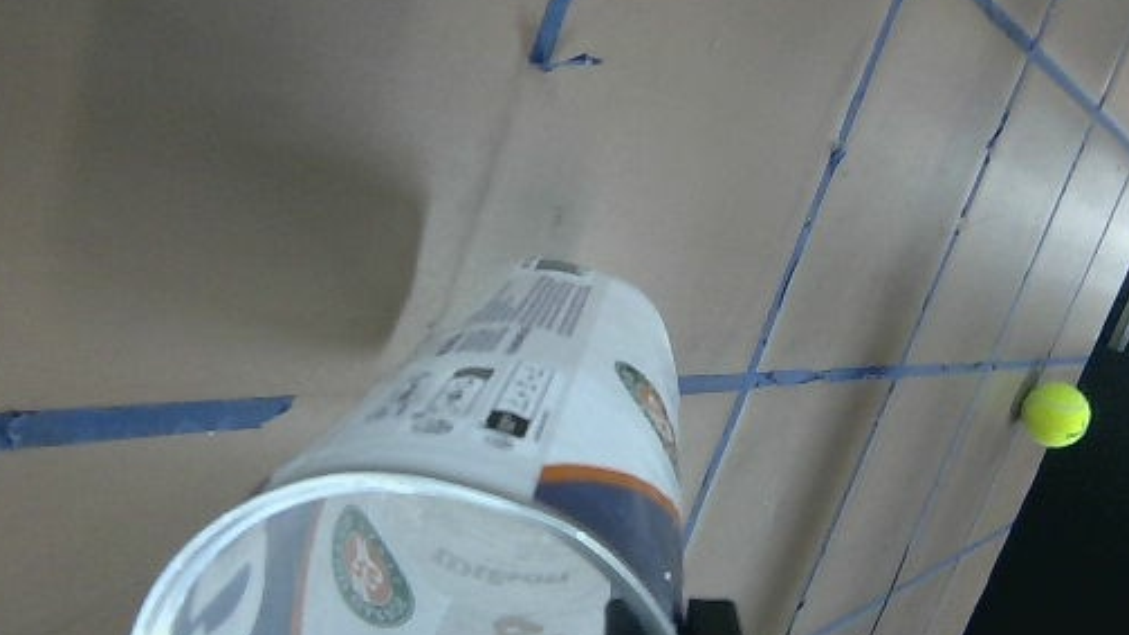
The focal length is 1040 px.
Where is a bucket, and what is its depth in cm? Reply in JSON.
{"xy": [416, 593], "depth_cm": 20.8}
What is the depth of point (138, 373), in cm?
27.0
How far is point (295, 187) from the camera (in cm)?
28.4
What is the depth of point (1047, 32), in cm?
70.8
